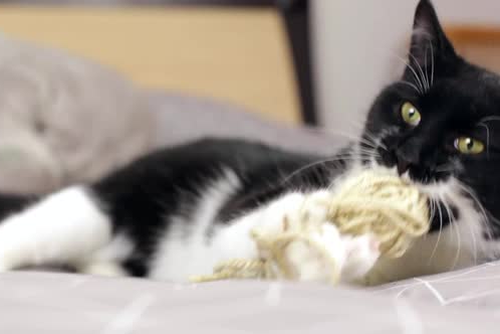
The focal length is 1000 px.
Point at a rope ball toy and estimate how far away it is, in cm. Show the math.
Location: (337, 231)
Edge pixels: (191, 280), (426, 199)
Size in pixels = √((426 − 191)² + (280 − 199)²) = 249 px
True size ≈ 16.0 cm
Depth = focal length × true size / size in pixels = 1000 × 16.0 / 249 = 64.3 cm
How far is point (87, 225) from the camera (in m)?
0.907
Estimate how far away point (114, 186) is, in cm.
94.2
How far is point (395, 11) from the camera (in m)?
0.785
